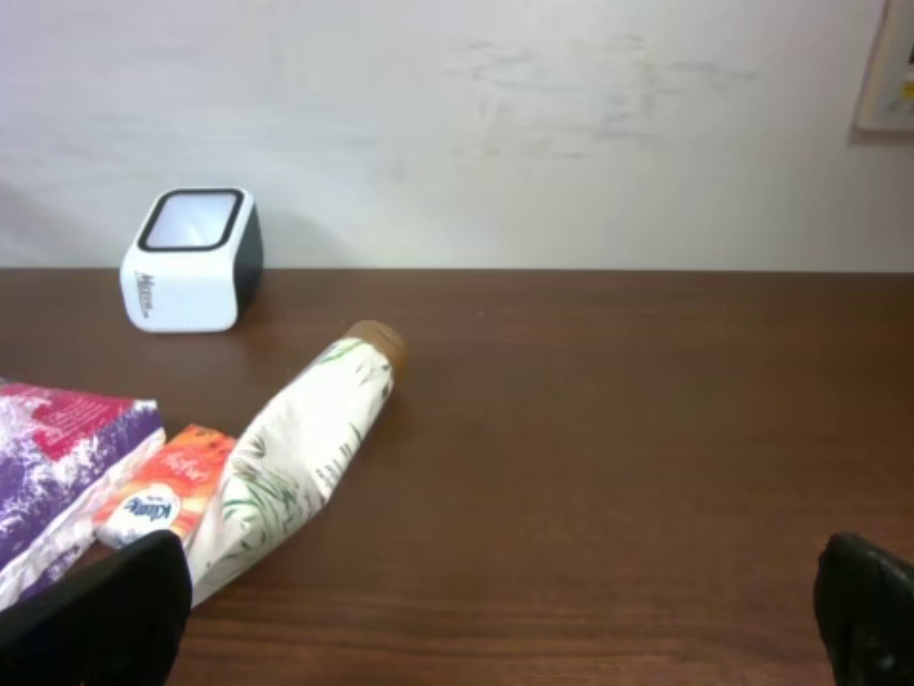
Looking down from my wrist, is the snack bag @ 158,504 off to my left? (yes/no)
Answer:
yes
What is the lateral distance, with direction, from the gripper tips to the white tube? Answer in a sentence.
Answer:
The arm's lateral step to align the jaws with the white tube is 10.3 centimeters to the left.
